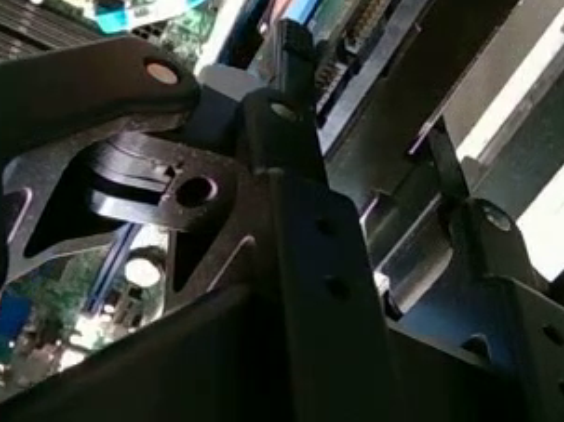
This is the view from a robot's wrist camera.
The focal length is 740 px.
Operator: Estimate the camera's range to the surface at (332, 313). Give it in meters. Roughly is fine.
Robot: 0.08
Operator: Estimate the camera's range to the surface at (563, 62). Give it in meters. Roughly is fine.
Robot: 0.19
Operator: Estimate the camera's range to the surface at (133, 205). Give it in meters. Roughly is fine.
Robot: 0.12
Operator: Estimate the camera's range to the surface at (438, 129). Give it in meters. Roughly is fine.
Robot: 0.15
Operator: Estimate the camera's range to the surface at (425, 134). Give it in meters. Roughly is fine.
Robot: 0.15
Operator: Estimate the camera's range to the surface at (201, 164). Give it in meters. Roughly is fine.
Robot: 0.12
